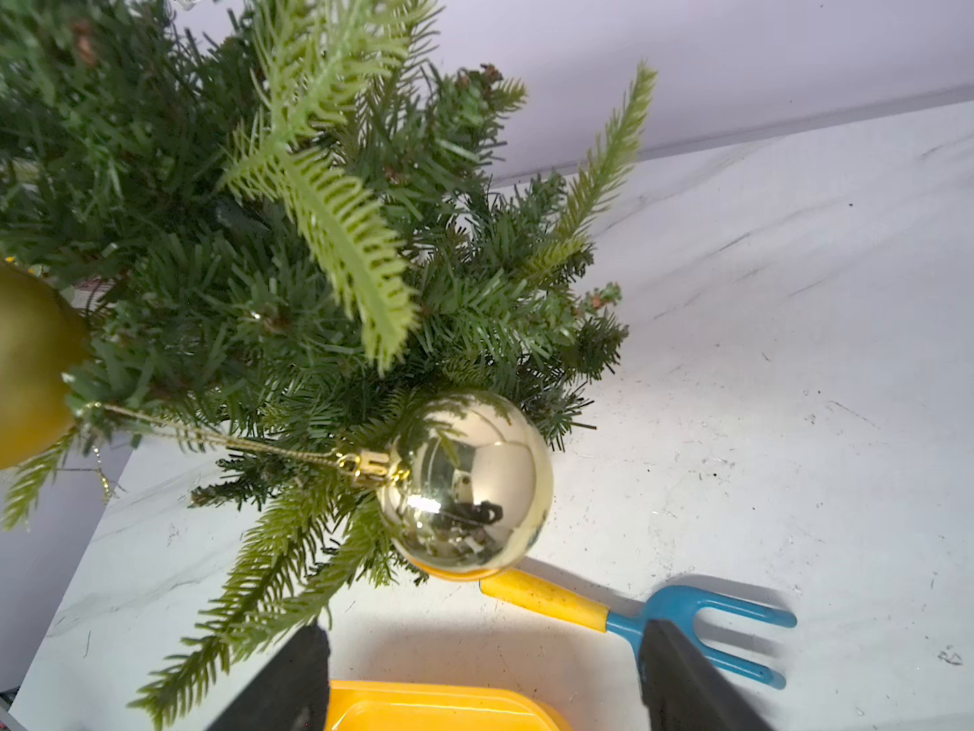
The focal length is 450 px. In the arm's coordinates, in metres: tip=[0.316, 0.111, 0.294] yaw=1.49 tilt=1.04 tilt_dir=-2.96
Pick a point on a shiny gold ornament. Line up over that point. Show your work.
Shiny gold ornament: at (467, 482)
Where the gripper would land: (640, 662)
Offset right in the picture: about -0.012 m
Offset up in the picture: about 0.042 m
Picture right, in the arm's axes = (cos(yaw), sin(yaw)) = (cos(1.49), sin(1.49)) = (0.081, 0.997)
Picture up, in the arm's axes = (-sin(yaw), cos(yaw)) = (-0.997, 0.081)
Move = offset right * picture right + offset up * picture up = -0.012 * (0.081, 0.997) + 0.042 * (-0.997, 0.081) = (-0.043, -0.009) m
Target = tip + move = (0.316, 0.111) + (-0.043, -0.009) = (0.273, 0.102) m
Length of the move = sqrt((-0.043)^2 + (-0.009)^2) = 0.044 m
Lined up before moving (within 0.02 m)? 0.044 >= 0.02, so no
